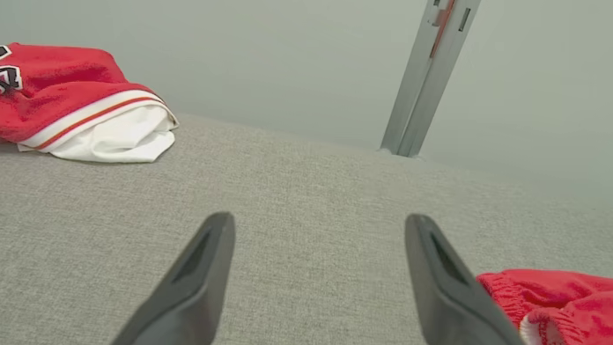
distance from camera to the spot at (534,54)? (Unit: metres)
0.707 meters
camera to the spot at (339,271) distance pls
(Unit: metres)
0.282 meters
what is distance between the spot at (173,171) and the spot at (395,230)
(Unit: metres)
0.184 meters
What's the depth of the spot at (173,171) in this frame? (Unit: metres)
0.349 meters
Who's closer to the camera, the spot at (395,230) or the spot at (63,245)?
the spot at (63,245)
